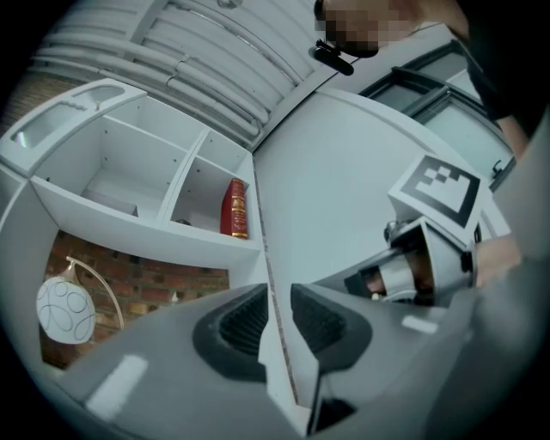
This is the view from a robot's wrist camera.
Prompt: So how far is the red book seen at (234, 209) from pixel (196, 156) (cm)? Format: JSON
Response: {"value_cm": 25.1}

Prompt: So how far is pixel (310, 110) from pixel (210, 176) (cm)? Format: JSON
Response: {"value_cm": 117.8}

Prompt: So how far is pixel (323, 230) from pixel (237, 262) (cm)? Format: JSON
Response: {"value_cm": 42.9}

Prompt: So how far is pixel (302, 276) from pixel (235, 161) (cm)? Format: JSON
Response: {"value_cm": 78.2}

Prompt: Give me the range from the camera to the red book seen at (234, 209). Give it in cm. Format: JSON
Response: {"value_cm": 42.3}

Prompt: What distance is pixel (210, 176) from the camera at (cm)? Format: JSON
Response: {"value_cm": 48.8}

Prompt: Which lies at a shorter distance from the camera: pixel (302, 276) or pixel (235, 161)? Format: JSON
Response: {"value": "pixel (302, 276)"}

Prompt: I want to know how far pixel (310, 110) is from the camera. Give it in cm. Format: JSON
Response: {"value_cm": 100.9}

